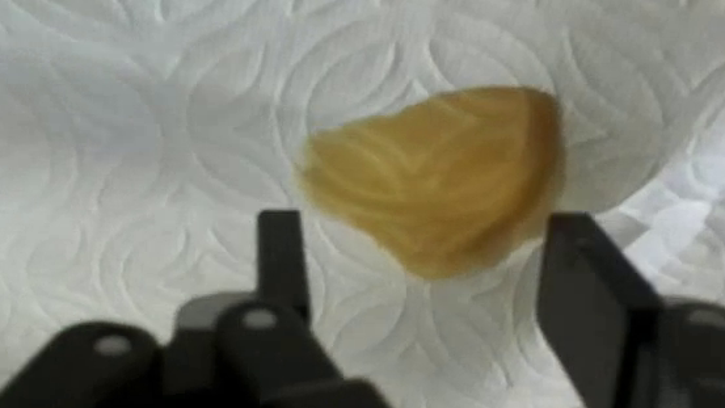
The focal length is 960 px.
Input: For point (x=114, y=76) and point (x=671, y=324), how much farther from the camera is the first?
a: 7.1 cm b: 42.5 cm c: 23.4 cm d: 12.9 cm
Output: a: 7.1 cm
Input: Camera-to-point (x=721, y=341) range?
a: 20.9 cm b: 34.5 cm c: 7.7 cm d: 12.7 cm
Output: d: 12.7 cm
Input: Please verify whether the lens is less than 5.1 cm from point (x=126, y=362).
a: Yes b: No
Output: b: No
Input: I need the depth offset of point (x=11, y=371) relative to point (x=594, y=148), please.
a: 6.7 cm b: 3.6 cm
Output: a: 6.7 cm
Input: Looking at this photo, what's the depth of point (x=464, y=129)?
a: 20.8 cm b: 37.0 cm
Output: a: 20.8 cm
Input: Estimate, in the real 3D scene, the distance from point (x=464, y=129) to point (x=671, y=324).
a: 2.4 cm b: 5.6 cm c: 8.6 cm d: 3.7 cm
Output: c: 8.6 cm
